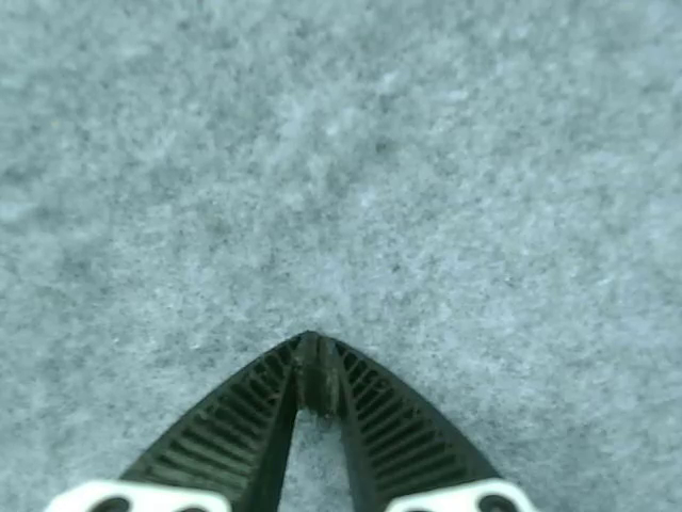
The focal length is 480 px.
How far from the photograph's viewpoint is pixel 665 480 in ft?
0.38

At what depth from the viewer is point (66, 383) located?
120mm

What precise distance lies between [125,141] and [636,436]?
0.13m

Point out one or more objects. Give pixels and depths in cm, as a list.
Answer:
- grey bench (426, 160): 10.2 cm

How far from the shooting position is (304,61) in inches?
3.85

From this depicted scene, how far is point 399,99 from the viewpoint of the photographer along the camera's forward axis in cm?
9.9

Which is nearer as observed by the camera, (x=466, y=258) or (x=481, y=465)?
(x=481, y=465)

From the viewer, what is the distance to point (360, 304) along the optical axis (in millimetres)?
111

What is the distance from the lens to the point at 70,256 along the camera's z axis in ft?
0.37

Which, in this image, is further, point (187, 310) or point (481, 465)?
point (187, 310)

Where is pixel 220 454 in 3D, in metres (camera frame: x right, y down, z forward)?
(-0.023, 0.034, 0.084)

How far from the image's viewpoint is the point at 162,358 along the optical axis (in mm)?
117

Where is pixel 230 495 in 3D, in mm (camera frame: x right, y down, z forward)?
(-19, 38, 76)

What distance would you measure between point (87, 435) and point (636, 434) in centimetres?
13.5

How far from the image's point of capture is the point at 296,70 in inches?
3.87

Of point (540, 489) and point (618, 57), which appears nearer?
point (618, 57)

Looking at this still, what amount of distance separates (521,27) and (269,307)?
0.260 feet

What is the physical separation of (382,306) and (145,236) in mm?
56
